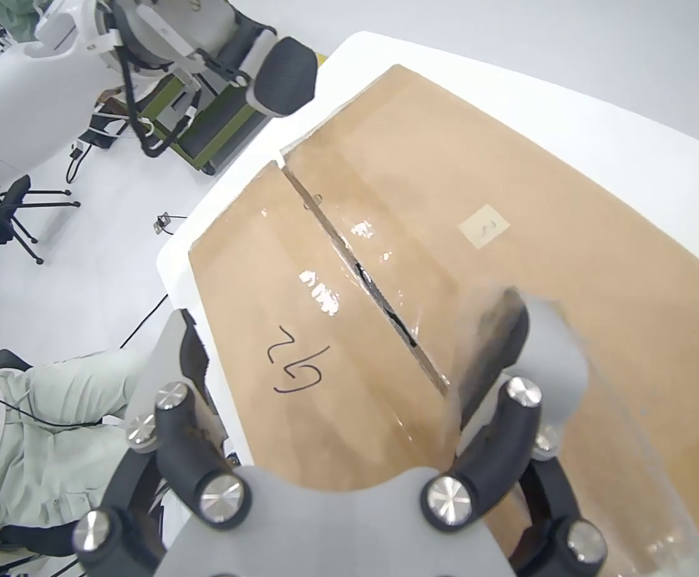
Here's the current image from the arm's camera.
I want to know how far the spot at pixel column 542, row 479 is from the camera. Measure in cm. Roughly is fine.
7 centimetres
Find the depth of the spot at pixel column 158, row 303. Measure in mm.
1491 millimetres
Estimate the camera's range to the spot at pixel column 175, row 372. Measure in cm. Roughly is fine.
9 centimetres
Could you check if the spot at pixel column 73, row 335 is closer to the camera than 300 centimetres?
yep
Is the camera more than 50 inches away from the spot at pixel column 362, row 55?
nope
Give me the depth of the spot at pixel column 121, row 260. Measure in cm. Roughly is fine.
178 centimetres
